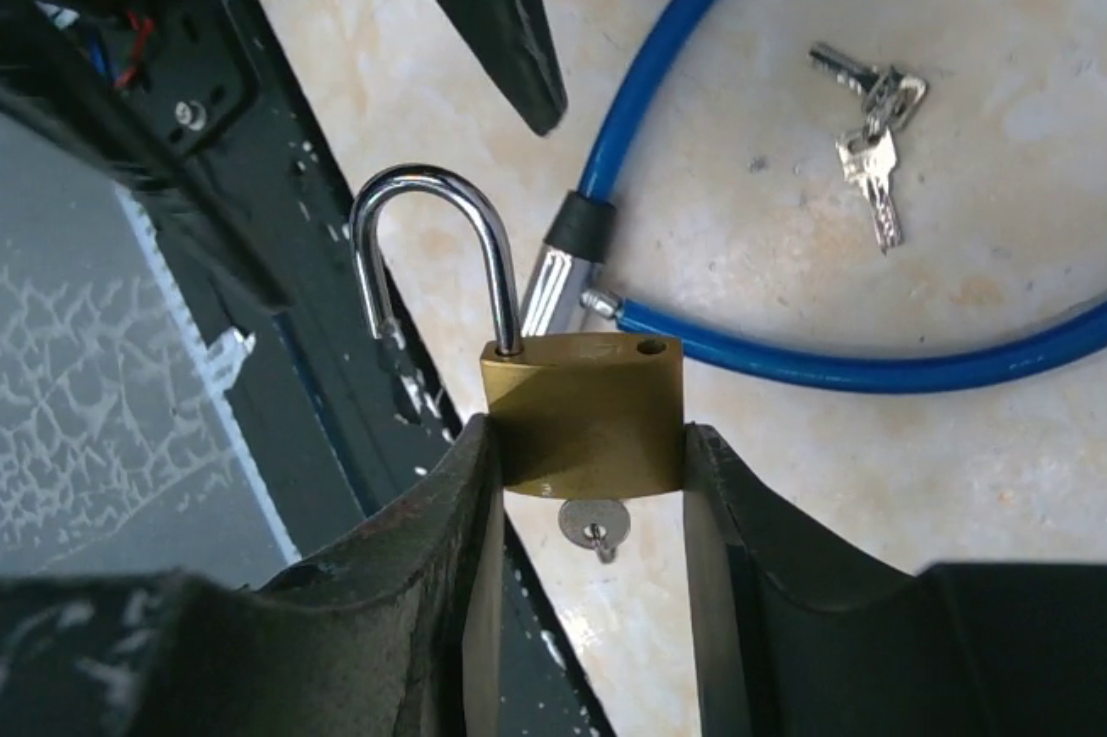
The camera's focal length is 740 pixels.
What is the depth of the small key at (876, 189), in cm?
24.7
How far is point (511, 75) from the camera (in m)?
0.126
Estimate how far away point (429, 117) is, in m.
0.309
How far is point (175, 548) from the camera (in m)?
0.403
